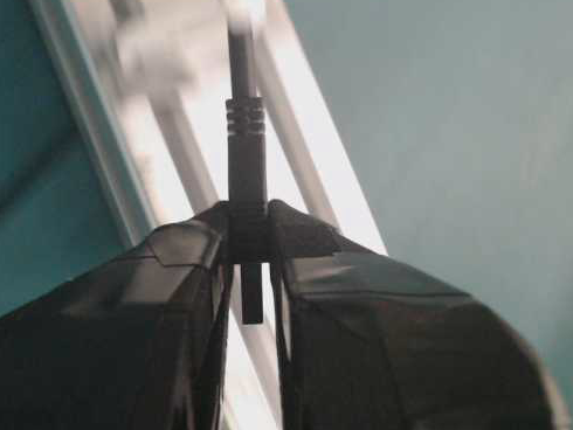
Q: Identify whichever of the surface at (x=167, y=105) and the surface at (x=485, y=19) lies farther from the camera.
A: surface at (x=485, y=19)
Q: Between the surface at (x=167, y=105) and the surface at (x=392, y=112), how far is it? (Unit: mm) Number only.
A: 92
Q: Say which is more distant from the camera: the surface at (x=399, y=112) or the surface at (x=63, y=136).
A: surface at (x=399, y=112)
Q: Under 440 millimetres from the camera, the surface at (x=392, y=112)? Reply YES or NO.
A: YES.
